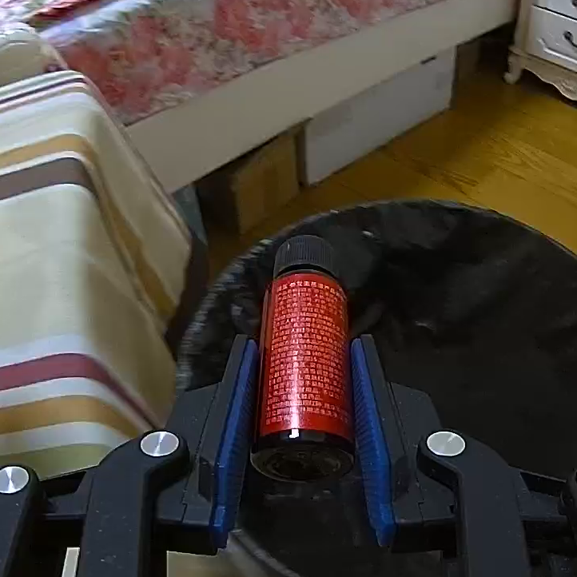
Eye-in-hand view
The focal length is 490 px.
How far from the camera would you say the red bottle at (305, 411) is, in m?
Looks like 0.099 m.
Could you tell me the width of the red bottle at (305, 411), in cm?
Something like 2.0 cm.
